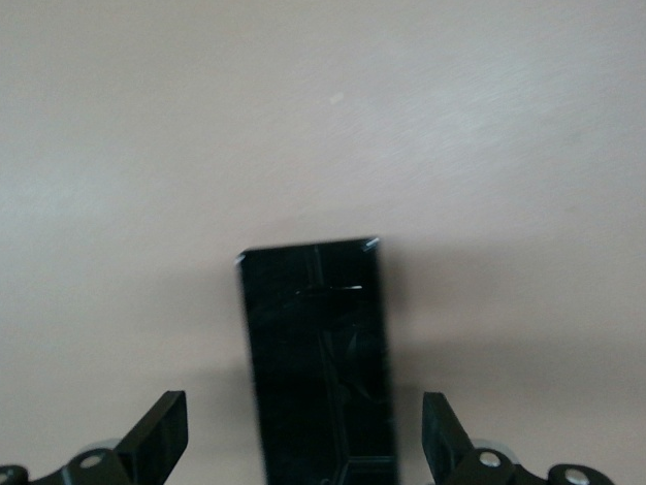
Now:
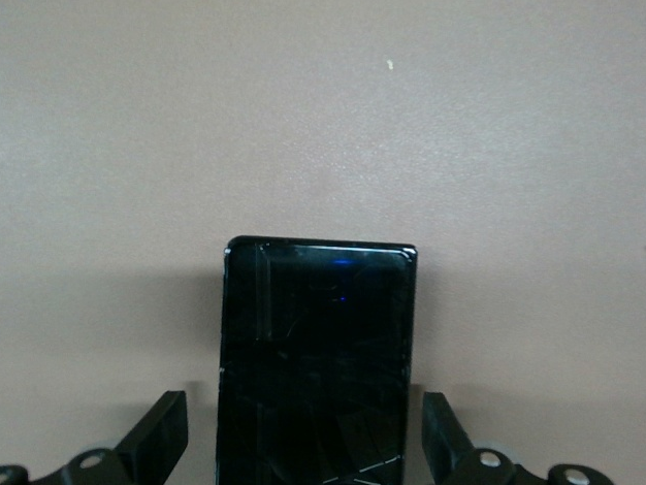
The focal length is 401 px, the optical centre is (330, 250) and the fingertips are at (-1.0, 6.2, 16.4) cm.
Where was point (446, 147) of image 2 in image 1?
[391, 154]
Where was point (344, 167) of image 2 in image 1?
[316, 182]
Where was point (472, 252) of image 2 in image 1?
[427, 233]
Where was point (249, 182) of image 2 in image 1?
[247, 201]
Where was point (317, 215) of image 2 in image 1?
[303, 221]
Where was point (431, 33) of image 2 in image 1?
[366, 66]
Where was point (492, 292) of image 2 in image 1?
[451, 263]
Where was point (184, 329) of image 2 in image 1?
[217, 314]
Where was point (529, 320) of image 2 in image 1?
[488, 284]
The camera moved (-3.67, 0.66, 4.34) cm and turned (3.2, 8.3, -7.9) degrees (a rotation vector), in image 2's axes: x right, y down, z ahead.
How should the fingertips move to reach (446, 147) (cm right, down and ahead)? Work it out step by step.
Match in image 1: (391, 154)
Lens distortion: small
Corrected for the turn = (391, 154) rotated by (-3.2, -8.3, 7.9) degrees = (343, 184)
Disparity in x = 343 − 446 = -103 px
Pixels from centre = 343 − 330 = 13 px
Depth = (focal length × move right − pixels from centre × move ahead) / disparity = (401 × (-3.67) − 13 × 4.34) / (-103) = (-1471.67 − 56.42) / (-103) = -1528.09 / (-103) = 14.8 cm
Right of the camera = (x − centre x) × depth / focal length = (446 − 330) × 14.8 / 401 = 4.3 cm
Down from the camera = (y − centre y) × depth / focal length = (147 − 250) × 14.8 / 401 = -3.8 cm
Offset = (right, down, depth) − fingertips = (4.3, -3.8, 14.8) − (-1.0, 6.2, 16.4) = (5.3, -10.0, -1.6) cm
Between the fingers? no
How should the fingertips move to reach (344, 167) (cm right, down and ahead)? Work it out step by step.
Match in image 1: (316, 182)
Lens distortion: small
Corrected for the turn = (316, 182) rotated by (-3.2, -8.3, 7.9) degrees = (266, 199)
Disparity in x = 266 − 344 = -78 px
Pixels from centre = 266 − 330 = -64 px
Depth = (focal length × move right − pixels from centre × move ahead) / disparity = (401 × (-3.67) − (-64) × 4.34) / (-78) = (-1471.67 − (-277.76)) / (-78) = -1193.91 / (-78) = 15.3 cm
Right of the camera = (x − centre x) × depth / focal length = (344 − 330) × 15.3 / 401 = 0.5 cm
Down from the camera = (y − centre y) × depth / focal length = (167 − 250) × 15.3 / 401 = -3.2 cm
Offset = (right, down, depth) − fingertips = (0.5, -3.2, 15.3) − (-1.0, 6.2, 16.4) = (1.5, -9.4, -1.1) cm
Between the fingers? no
